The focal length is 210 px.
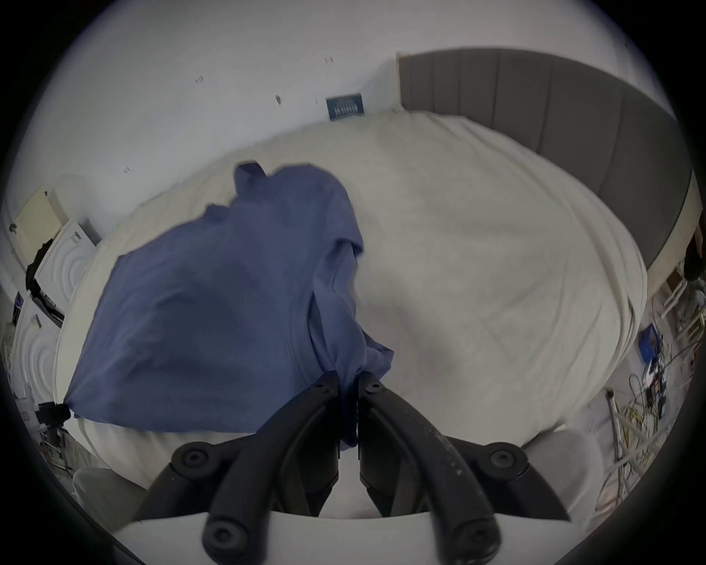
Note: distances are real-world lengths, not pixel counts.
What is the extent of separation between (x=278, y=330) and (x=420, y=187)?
26.6cm

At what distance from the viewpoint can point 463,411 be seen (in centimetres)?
12.4

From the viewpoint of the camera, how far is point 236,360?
0.552ft

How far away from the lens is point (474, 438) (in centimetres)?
11.1

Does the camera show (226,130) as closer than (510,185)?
No

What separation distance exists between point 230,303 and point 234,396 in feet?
0.328

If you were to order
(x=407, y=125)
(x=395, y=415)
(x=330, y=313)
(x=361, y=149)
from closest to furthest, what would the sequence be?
(x=395, y=415), (x=330, y=313), (x=361, y=149), (x=407, y=125)

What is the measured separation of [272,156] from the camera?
19.06 inches

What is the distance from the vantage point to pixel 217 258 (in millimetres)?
236

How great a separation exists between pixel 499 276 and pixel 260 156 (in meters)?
0.672

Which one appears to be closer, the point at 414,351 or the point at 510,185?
the point at 414,351

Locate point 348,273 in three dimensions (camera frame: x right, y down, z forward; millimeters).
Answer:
(-5, -9, 197)

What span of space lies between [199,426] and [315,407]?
6.76 inches

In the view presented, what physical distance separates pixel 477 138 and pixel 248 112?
98.9 centimetres

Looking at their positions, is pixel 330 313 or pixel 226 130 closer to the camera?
pixel 330 313

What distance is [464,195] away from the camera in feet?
0.841

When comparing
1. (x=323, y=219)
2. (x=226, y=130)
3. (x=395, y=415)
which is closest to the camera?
(x=395, y=415)

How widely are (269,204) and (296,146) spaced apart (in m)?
0.362

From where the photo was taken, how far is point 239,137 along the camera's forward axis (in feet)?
2.552

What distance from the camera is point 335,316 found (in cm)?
14.5

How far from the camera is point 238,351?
0.570 feet

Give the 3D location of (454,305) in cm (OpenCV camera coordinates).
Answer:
(9.0, 2.0, 17.1)

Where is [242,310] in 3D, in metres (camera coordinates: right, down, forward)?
(-0.116, 0.028, 0.197)
